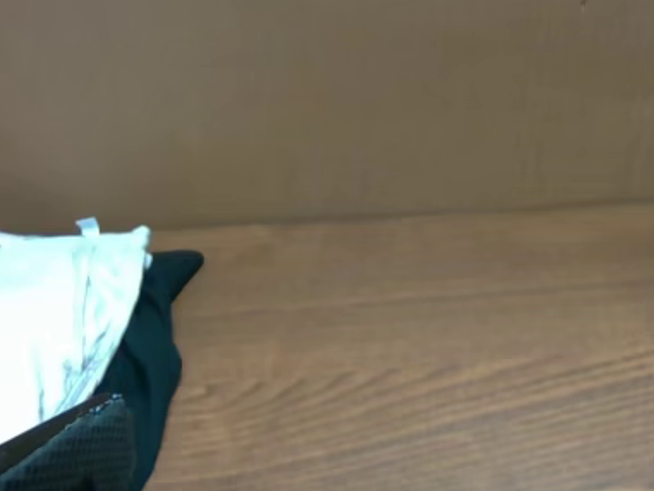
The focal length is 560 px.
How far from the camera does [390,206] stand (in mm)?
637

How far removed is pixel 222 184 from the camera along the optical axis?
625 millimetres

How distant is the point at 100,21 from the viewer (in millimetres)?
532

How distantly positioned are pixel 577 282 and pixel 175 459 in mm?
366

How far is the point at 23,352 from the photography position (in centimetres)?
38.3

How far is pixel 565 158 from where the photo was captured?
1.974 ft

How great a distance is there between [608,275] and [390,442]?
11.32 inches

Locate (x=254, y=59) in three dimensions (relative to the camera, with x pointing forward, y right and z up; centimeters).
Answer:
(54.6, -6.8, 18.0)

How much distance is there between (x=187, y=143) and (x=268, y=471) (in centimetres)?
36.3

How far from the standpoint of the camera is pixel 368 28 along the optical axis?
526 mm

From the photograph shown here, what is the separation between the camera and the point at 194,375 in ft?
1.420

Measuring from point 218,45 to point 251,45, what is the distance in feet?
0.100

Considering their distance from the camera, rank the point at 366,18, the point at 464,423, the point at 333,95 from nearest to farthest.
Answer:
the point at 464,423, the point at 366,18, the point at 333,95

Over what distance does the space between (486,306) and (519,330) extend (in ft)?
0.133

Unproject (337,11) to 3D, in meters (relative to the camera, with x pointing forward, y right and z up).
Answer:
(0.518, 0.010, 0.219)

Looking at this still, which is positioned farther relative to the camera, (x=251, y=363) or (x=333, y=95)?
(x=333, y=95)

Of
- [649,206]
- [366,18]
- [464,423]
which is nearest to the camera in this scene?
[464,423]

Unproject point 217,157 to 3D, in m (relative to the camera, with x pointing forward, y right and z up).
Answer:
(0.606, -0.113, 0.094)

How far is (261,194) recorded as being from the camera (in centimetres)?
63.1

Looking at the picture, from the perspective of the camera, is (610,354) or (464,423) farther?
(610,354)

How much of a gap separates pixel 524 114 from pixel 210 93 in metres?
0.324

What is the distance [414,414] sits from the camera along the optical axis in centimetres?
37.9
